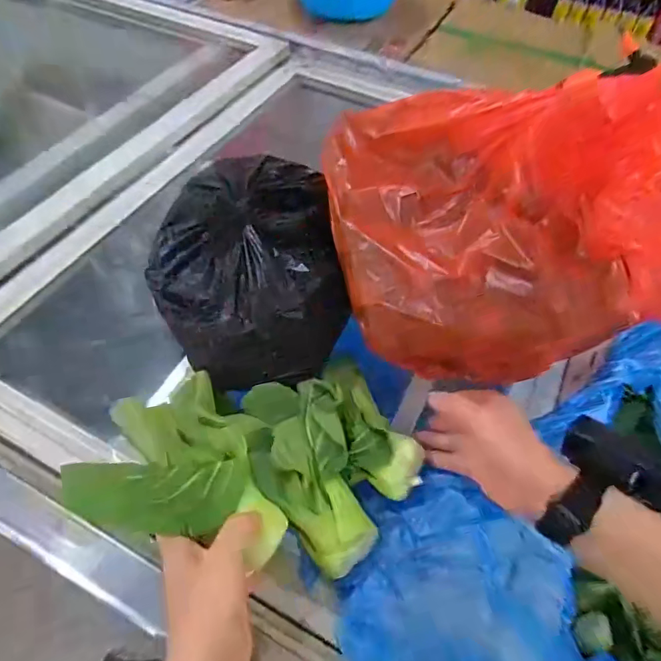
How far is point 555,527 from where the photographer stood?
0.331 metres

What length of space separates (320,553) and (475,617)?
13.2cm

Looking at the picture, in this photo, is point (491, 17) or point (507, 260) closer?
point (507, 260)

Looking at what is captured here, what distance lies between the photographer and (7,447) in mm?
440

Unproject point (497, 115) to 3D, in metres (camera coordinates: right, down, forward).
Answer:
(0.151, -0.194, 0.428)

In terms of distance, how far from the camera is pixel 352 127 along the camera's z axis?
20.60 inches

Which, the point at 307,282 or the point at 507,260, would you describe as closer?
the point at 507,260

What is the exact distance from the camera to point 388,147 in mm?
488

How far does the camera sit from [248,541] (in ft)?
1.094

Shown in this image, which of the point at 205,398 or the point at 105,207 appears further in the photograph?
the point at 105,207

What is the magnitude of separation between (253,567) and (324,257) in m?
0.286

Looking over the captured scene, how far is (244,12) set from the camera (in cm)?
135.3

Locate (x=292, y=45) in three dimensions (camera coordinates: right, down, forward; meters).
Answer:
(-0.070, -0.526, 0.877)

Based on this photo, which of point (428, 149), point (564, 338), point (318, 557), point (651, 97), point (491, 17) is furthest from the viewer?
point (491, 17)

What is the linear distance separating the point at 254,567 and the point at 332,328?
0.774ft

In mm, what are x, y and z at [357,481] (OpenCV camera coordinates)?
(23, 127, 398)

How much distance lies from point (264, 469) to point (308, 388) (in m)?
0.078

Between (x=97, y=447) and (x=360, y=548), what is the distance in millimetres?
265

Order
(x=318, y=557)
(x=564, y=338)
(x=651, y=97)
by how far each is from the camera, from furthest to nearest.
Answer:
(x=651, y=97)
(x=564, y=338)
(x=318, y=557)

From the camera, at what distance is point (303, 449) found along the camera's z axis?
400mm

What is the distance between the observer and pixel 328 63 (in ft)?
2.864

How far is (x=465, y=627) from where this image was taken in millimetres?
368

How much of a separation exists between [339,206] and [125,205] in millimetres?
351
